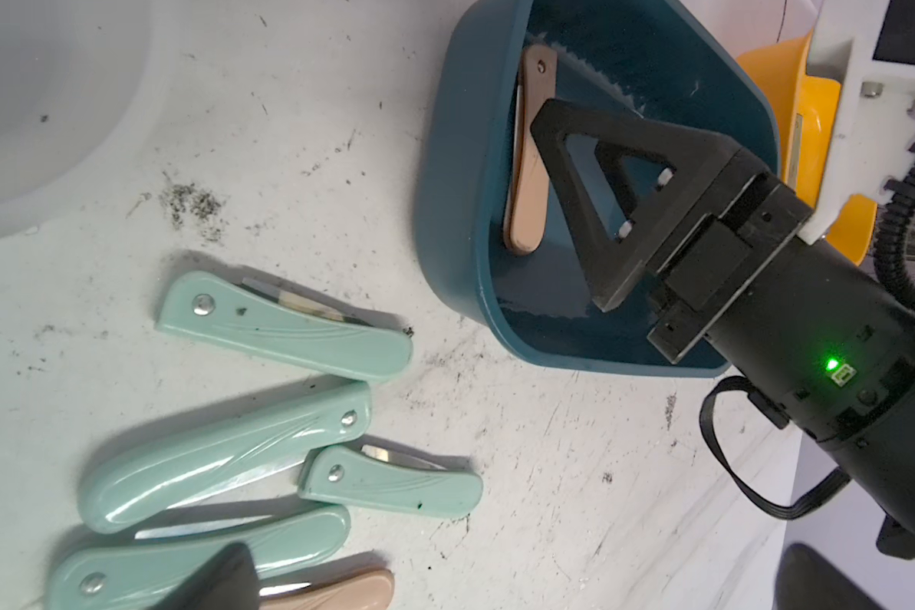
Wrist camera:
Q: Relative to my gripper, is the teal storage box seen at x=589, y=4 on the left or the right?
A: Pretty sure it's right.
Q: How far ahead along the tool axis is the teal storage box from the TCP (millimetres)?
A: 204 millimetres in the pointing direction.
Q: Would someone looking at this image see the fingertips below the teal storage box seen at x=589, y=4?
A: Yes.
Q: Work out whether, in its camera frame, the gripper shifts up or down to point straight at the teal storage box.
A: I'd say up.
